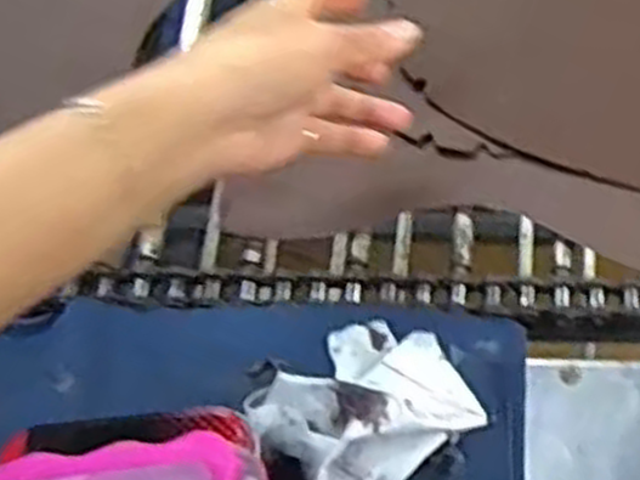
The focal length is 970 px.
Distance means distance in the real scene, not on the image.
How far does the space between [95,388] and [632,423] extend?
0.261 metres

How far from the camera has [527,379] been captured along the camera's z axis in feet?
1.568

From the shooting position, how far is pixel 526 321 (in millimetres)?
512

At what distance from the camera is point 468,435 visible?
466mm

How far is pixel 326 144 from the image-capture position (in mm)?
507

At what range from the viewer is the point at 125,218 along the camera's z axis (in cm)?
41.8

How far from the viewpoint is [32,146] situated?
39.2 centimetres

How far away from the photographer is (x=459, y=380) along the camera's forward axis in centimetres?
48.1

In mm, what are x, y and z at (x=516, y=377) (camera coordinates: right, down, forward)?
(100, 70, 480)

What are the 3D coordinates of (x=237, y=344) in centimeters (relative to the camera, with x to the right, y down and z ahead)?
(-3.7, 5.4, 50.8)

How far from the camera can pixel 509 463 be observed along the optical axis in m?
0.457

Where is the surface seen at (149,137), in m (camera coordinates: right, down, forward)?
(-0.061, -0.038, 0.409)

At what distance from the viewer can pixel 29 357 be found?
1.732 feet
